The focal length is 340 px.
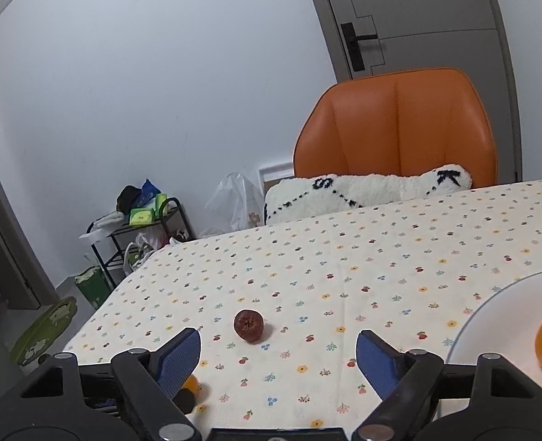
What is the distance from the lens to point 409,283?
274 millimetres

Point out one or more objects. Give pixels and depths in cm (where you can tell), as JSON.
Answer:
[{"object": "white plate", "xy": [496, 303], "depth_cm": 17.1}, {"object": "small orange", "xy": [194, 382]}]

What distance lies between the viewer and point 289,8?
1357 mm

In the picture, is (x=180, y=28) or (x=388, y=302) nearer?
(x=388, y=302)

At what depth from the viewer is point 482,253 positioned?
0.273 m

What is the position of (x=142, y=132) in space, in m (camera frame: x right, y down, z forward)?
(-0.711, -0.500, 1.763)

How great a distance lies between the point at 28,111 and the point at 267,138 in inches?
67.16

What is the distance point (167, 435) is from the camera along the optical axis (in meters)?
0.051

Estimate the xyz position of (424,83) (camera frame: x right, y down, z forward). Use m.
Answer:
(0.322, -0.298, 0.631)

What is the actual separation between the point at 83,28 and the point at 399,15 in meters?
1.697

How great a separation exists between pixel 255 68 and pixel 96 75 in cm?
95.4

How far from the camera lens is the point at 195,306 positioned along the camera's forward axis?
347 millimetres

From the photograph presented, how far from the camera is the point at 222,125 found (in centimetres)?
166.6

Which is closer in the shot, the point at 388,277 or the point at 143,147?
the point at 388,277

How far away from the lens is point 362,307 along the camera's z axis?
268 mm

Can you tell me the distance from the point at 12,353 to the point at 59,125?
1.619 m

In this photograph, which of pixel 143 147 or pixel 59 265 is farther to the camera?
pixel 59 265

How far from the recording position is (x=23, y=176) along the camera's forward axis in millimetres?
2084
